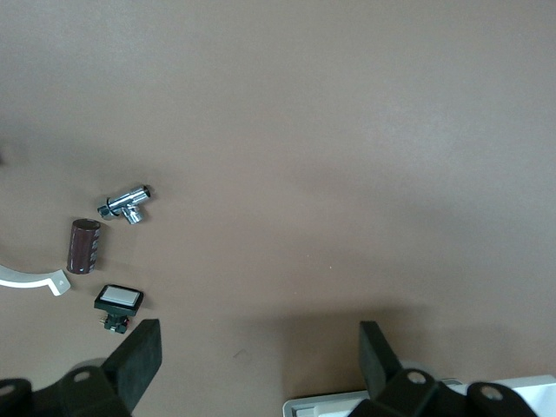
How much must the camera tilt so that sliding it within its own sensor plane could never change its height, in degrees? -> 18
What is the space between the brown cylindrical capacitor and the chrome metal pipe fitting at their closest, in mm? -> 13
